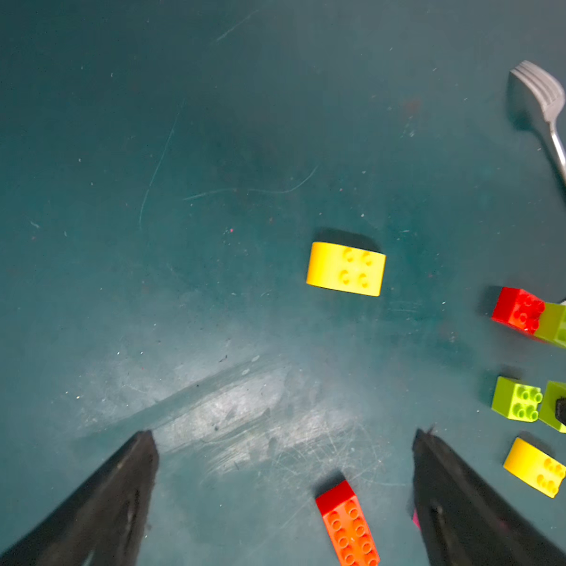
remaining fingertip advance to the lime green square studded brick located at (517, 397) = 15 cm
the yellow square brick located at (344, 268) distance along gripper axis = 16 cm
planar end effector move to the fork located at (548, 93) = 24 cm right and 9 cm up
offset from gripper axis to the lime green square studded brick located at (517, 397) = 21 cm right and 14 cm down
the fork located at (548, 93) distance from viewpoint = 29 cm
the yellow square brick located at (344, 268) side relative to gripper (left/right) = Right
